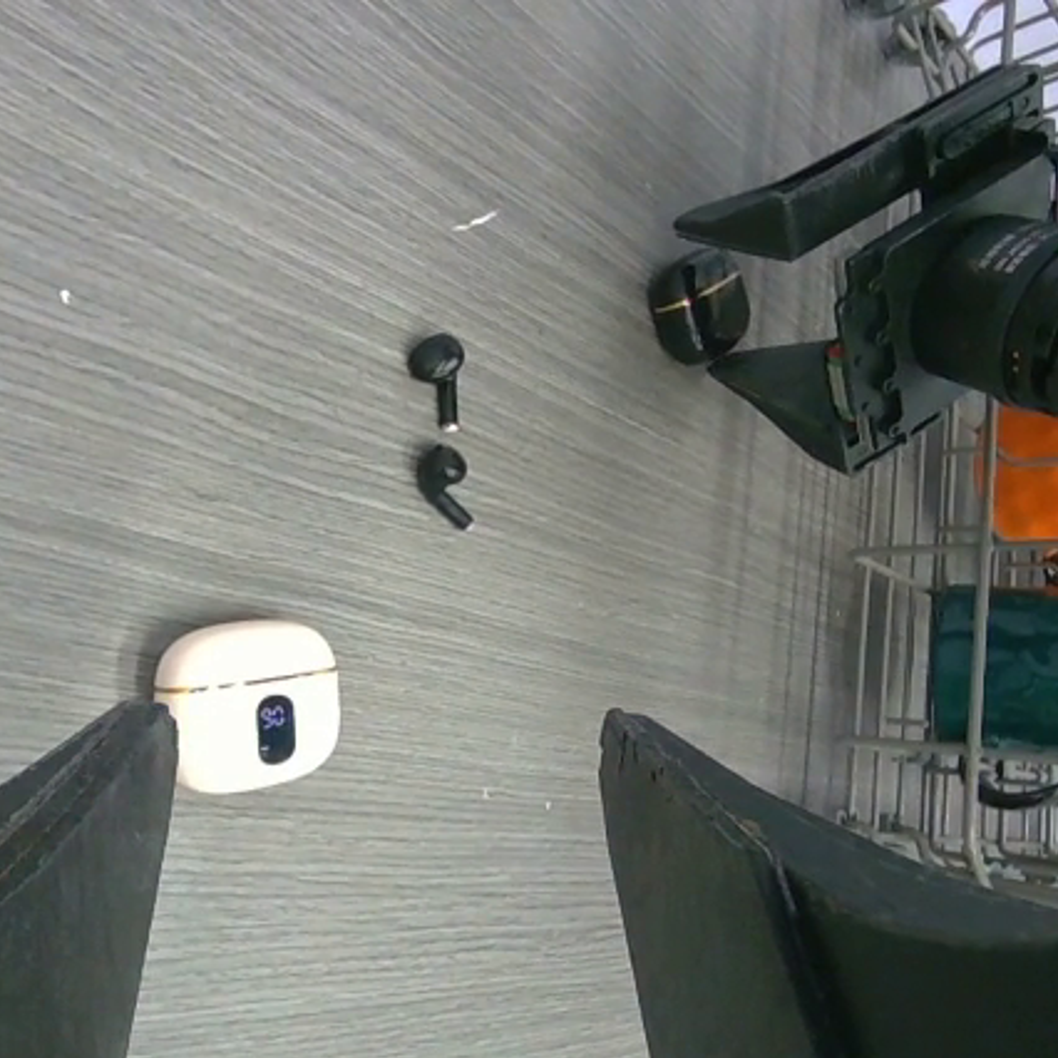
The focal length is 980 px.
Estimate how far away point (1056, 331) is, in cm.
28.9
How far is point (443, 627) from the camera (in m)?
0.331
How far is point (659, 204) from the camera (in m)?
0.418
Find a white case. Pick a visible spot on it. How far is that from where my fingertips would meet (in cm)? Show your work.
Where the fingertips would meet: at (387, 721), depth ≈ 14.9 cm
White case: at (249, 706), depth ≈ 25.4 cm
Forward = object depth − fingertip depth = 25.4 − 14.9 = 10.5 cm
Right of the fingertips ≈ -3.8 cm
Down from the fingertips ≈ 0.9 cm
Distance = √(forward² + right² + down²) = √(10.5² + (-3.8)² + 0.9²) = 11.2 cm
